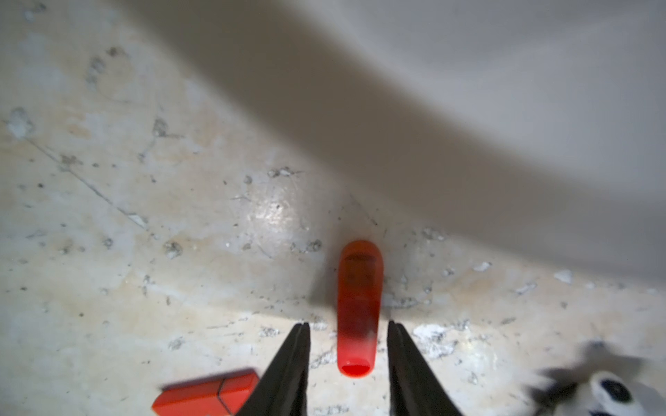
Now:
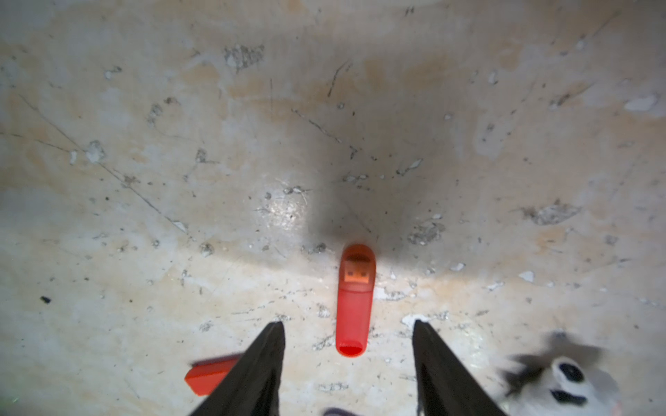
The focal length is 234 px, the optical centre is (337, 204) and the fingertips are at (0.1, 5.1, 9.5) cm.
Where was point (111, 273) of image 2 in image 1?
[54, 281]
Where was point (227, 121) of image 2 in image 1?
[191, 80]
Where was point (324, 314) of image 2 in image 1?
[320, 326]
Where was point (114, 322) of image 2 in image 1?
[62, 341]
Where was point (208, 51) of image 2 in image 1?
out of view
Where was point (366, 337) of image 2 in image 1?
[374, 354]
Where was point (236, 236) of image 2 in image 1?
[209, 232]
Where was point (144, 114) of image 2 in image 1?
[81, 71]
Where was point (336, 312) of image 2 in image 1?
[336, 324]
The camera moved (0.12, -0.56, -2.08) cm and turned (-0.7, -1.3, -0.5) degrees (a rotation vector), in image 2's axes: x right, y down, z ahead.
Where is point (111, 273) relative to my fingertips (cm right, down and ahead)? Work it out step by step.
Match in image 1: (54, 281)
Lens distortion: small
With the camera's turn undone = (54, 281) rotated by (0.7, 1.3, 0.5) degrees = (67, 273)
Shift in x = 67 - 111 = -44 px
Pixels from centre = 67 - 337 = -270 px
Depth = (focal length × move right - pixels from centre × move ahead) / shift = (234 × 0.12 - (-270) × (-2.08)) / (-44) = (28.08 - 561.6) / (-44) = -533.52 / (-44) = 12.1 cm
Right of the camera ≈ -11.7 cm
Down from the camera ≈ 3.3 cm
Offset = (right, down, depth) - fingertips = (-11.7, 3.3, 12.1) - (0.1, 5.1, 9.5) = (-11.8, -1.8, 2.6) cm
Would the fingertips close on that exact spot? no
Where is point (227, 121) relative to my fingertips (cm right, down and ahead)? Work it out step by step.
Match in image 1: (191, 80)
Lens distortion: small
With the camera's turn undone = (191, 80) rotated by (0.7, 1.3, 0.5) degrees = (198, 77)
Shift in y = 77 - 121 = -44 px
Pixels from centre = 77 - 204 = -127 px
Depth = (focal length × move down - pixels from centre × move ahead) / shift = (234 × (-0.56) - (-127) × (-2.08)) / (-44) = (-131.04 - 264.16) / (-44) = -395.2 / (-44) = 9.0 cm
Right of the camera ≈ -4.2 cm
Down from the camera ≈ -3.0 cm
Offset = (right, down, depth) - fingertips = (-4.2, -3.0, 9.0) - (0.1, 5.1, 9.5) = (-4.3, -8.1, -0.5) cm
Would the fingertips close on that exact spot? no
